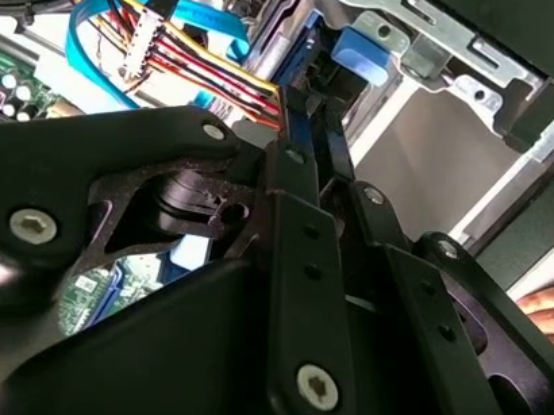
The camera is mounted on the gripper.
<question>Camera-to-spot at pixel x=31, y=139 range in centimetres? Reply in plain English.</question>
<answer>I'd say 8.2 centimetres.</answer>
<question>depth of the spot at pixel x=91, y=203
Report lengths in centimetres. Reply in plain English.</question>
<answer>I'd say 8.4 centimetres.</answer>
<question>The spot at pixel x=31, y=139 to the spot at pixel x=200, y=379, how far in centimetres? Reply in plain English.</question>
<answer>About 4.5 centimetres.</answer>
<question>What distance is the spot at pixel x=456, y=337 from the camera at in centimetres? Reply in plain English.</question>
<answer>Looks like 8.7 centimetres.</answer>
<question>Please report the distance between the lens and the spot at pixel x=200, y=379. Report lengths in centimetres. Reply in plain English.</question>
<answer>Maybe 7.0 centimetres.</answer>
<question>Is the separation between the spot at pixel x=224, y=227 and the camera under 6.9 centimetres?</question>
<answer>No.</answer>
<question>Please give distance of the spot at pixel x=456, y=337 from the spot at pixel x=91, y=203. Report lengths in centimetres. Reply in plain English.</question>
<answer>approx 6.2 centimetres</answer>
